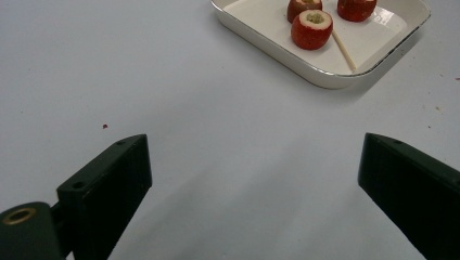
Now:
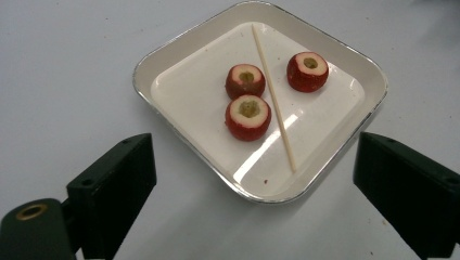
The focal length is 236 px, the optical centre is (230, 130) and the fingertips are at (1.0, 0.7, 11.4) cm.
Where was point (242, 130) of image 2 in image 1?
[310, 33]
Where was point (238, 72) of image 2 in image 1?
out of view
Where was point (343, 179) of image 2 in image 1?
[395, 81]
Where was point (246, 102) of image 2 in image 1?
[312, 13]
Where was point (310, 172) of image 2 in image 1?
[368, 67]
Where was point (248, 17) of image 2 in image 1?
out of view
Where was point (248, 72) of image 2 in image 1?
out of view
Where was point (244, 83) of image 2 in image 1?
[307, 4]
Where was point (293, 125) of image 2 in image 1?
[347, 42]
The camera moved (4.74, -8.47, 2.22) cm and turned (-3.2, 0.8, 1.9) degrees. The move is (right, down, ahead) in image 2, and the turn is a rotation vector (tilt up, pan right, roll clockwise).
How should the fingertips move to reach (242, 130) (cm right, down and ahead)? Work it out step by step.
In image 1: (310, 33)
Lens distortion: small
With the camera's turn undone = (310, 33) rotated by (3.2, -0.8, -1.9) degrees = (305, 15)
Shift in y = 15 − 130 = -115 px
Pixels from centre = 15 − 130 = -115 px
Depth = (focal length × move down − pixels from centre × move ahead) ÷ shift = (236 × (-8.47) − (-115) × 2.22) ÷ (-115) = (-1998.92 − (-255.3)) ÷ (-115) = -1743.62 ÷ (-115) = 15.2 cm
Right of the camera = (x − centre x) × depth ÷ focal length = (242 − 230) × 15.2 ÷ 236 = 0.8 cm
Down from the camera = (y − centre y) × depth ÷ focal length = (130 − 130) × 15.2 ÷ 236 = 0.0 cm
Offset = (right, down, depth) − fingertips = (0.8, 0.0, 15.2) − (1.0, 0.7, 11.4) = (-0.2, -0.7, 3.8) cm
Between the fingers? no
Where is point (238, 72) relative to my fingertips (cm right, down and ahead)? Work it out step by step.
In image 1: out of view, so can't triangulate
Depth ≈ 17.1 cm
Right of the camera = (x − centre x) × depth ÷ focal length = (238 − 230) × 17.1 ÷ 236 = 0.6 cm
Down from the camera = (y − centre y) × depth ÷ focal length = (72 − 130) × 17.1 ÷ 236 = -4.2 cm
Offset = (right, down, depth) − fingertips = (0.6, -4.2, 17.1) − (1.0, 0.7, 11.4) = (-0.4, -4.9, 5.7) cm
Between the fingers? no
